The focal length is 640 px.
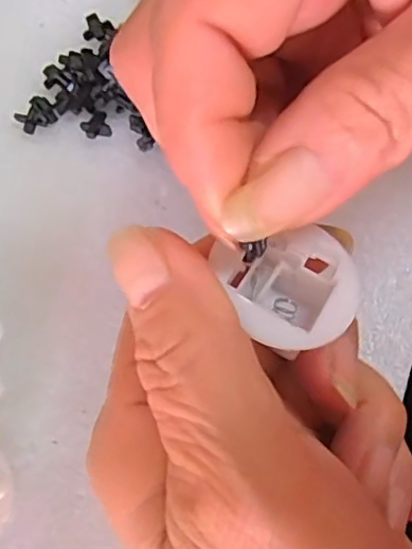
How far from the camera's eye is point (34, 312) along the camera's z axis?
0.682ft

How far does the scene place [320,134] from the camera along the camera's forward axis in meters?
0.12

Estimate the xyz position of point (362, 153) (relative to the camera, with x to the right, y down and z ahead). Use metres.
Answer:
(0.030, -0.023, 0.118)

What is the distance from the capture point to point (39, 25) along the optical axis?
9.58 inches

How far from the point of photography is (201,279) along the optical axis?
125 millimetres

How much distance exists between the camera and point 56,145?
0.739 ft

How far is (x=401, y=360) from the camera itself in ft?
0.63

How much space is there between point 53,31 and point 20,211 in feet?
0.23

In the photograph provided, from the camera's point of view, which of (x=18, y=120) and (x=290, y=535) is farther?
(x=18, y=120)

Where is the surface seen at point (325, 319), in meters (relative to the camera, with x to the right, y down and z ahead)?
(0.025, 0.010, 0.132)

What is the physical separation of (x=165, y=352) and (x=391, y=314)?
0.332 ft

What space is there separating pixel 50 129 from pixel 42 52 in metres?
0.03

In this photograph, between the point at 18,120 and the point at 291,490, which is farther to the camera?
the point at 18,120

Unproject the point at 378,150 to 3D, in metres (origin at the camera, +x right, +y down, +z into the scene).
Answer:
(0.033, -0.023, 0.118)

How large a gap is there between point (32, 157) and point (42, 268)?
41 mm

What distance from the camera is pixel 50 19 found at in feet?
0.80

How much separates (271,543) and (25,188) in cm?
15.8

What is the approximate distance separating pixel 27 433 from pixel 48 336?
3.0cm

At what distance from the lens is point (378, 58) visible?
0.375 feet

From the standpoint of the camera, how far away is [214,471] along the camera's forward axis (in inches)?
4.27
